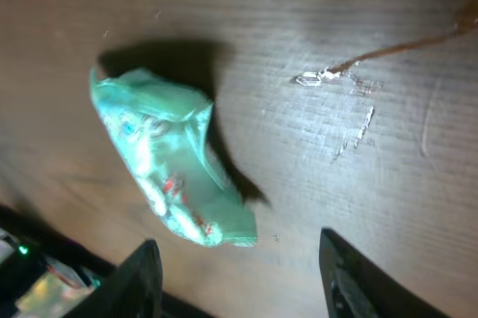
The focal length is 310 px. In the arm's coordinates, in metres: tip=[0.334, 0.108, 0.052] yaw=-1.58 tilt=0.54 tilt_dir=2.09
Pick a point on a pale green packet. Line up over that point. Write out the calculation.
Pale green packet: pixel (154, 114)
Going straight down, the gripper lands at: (300, 134)
Error right in the image ≈ -0.058 m
Error up in the image ≈ 0.010 m
Image right, in the arm's axes = (cos(yaw), sin(yaw)) = (cos(-1.58), sin(-1.58)) = (-0.009, -1.000)
Image up, in the arm's axes = (-sin(yaw), cos(yaw)) = (1.000, -0.009)
Move = error right × image right + error up × image up = -0.058 × (-0.009, -1.000) + 0.010 × (1.000, -0.009) = (0.011, 0.058) m
Target = tip + move = (0.334, 0.108) + (0.011, 0.058) = (0.345, 0.166) m
Length of the move = √(0.011² + 0.058²) = 0.059 m
Already lined up (within 0.02 m)? 0.059 ≥ 0.02, so no
